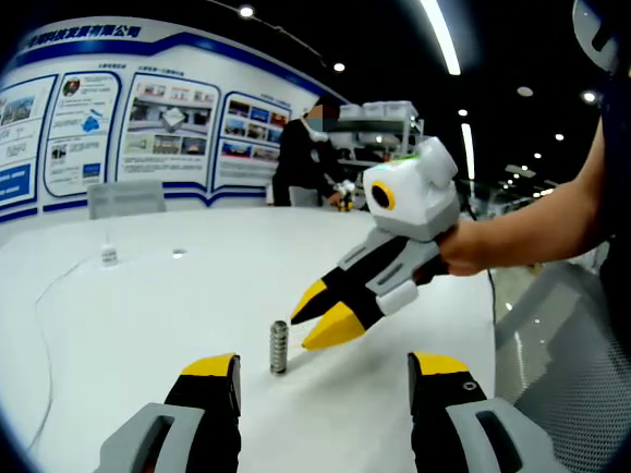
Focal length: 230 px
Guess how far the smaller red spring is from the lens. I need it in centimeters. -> I'd need a view that shows the smaller red spring, and this one doesn't.
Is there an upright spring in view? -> yes
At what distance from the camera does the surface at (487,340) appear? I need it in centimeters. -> 25 cm
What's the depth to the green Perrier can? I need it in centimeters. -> No green Perrier can in view, so I can't say.
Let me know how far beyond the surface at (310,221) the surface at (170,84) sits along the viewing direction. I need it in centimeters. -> 44 cm
